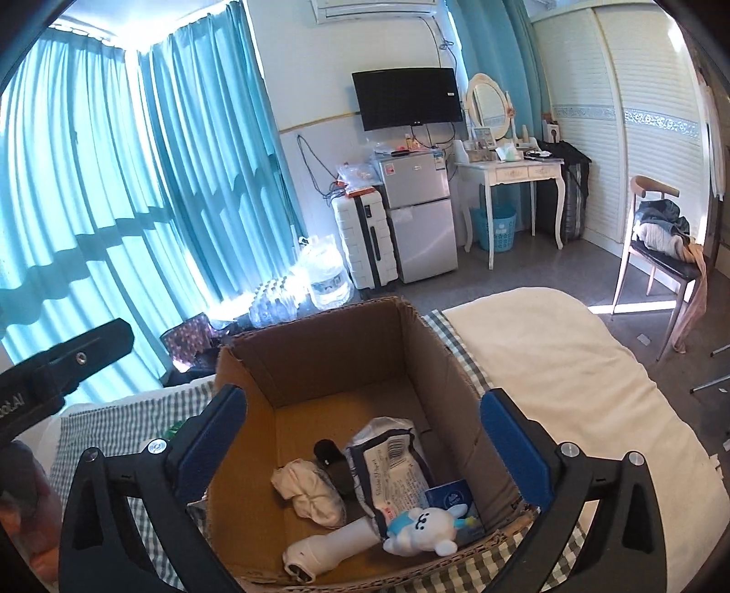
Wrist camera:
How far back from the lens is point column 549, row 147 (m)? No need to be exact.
Estimated at 1.6 meters.
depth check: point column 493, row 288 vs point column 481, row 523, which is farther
Point column 493, row 288 is farther.
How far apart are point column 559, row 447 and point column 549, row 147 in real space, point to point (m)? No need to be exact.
It's about 2.4 meters.
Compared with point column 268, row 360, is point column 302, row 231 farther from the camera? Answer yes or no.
yes
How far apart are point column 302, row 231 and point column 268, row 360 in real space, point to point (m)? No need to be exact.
About 1.7 meters, straight-line.
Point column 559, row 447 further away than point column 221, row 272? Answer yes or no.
no
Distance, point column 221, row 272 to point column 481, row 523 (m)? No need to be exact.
Looks like 2.3 meters.
